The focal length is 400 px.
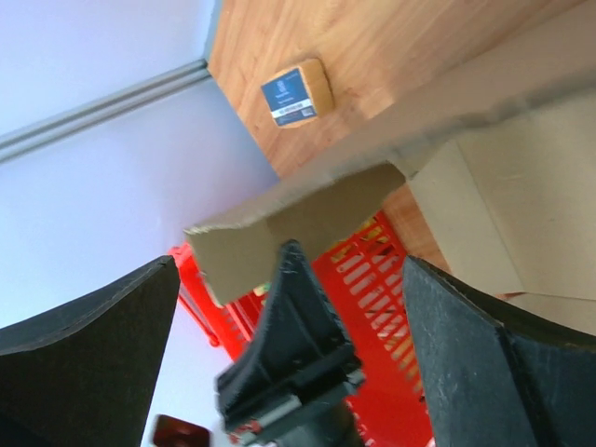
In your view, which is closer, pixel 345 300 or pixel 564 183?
pixel 564 183

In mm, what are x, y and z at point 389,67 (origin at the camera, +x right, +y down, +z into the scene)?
(92, -158, 403)

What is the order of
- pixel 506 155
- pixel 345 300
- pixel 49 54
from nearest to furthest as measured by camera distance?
pixel 506 155, pixel 345 300, pixel 49 54

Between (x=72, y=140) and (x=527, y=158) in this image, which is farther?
(x=72, y=140)

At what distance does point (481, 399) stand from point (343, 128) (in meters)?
0.45

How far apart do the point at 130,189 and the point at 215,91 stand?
0.26 m

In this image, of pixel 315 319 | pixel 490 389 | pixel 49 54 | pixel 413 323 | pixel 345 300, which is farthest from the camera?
pixel 49 54

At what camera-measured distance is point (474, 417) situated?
9.2cm

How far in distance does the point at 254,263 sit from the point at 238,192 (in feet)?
1.65

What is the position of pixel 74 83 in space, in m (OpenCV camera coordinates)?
(-0.348, -0.218, 0.607)

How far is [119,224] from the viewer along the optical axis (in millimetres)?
679

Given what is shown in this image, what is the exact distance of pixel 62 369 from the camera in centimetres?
7.6

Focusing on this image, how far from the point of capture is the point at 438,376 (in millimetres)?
115

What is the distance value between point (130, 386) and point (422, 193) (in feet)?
1.33

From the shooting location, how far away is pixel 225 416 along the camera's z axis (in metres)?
0.25

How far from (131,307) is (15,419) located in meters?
0.04

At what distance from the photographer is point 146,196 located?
70.5 centimetres

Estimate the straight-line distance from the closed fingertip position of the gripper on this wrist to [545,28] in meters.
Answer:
0.26

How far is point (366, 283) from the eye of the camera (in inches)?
19.37

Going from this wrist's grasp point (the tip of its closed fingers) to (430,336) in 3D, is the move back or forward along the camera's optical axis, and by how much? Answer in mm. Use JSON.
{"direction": "back", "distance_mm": 30}

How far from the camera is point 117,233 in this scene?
0.68 m

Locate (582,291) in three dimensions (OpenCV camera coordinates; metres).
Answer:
(0.254, 0.061, 0.360)

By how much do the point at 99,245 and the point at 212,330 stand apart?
0.24 m

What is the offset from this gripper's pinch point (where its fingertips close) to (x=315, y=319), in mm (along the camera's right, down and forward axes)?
(21, 50, 130)

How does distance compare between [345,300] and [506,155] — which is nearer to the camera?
[506,155]

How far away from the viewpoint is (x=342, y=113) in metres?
0.50

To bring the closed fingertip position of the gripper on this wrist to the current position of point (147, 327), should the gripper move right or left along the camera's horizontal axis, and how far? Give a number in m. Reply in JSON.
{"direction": "left", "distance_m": 0.036}
